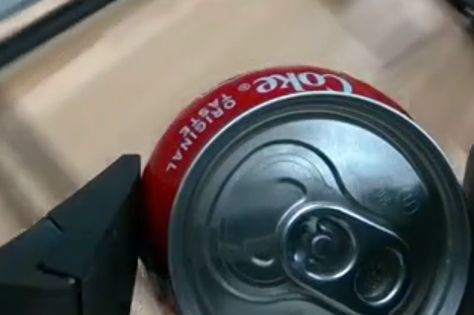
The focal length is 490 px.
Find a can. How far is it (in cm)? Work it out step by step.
Position in the image: (309, 227)
Opposite edges: (147, 214), (465, 214)
Size in the image = 465 - 147 = 318 px
Actual size ≈ 5.5 cm
Distance = focal length * actual size / size in the image = 490 * 5.5 / 318 = 8.5 cm
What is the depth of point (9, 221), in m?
0.427
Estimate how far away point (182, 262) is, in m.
0.082
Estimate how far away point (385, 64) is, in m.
0.645
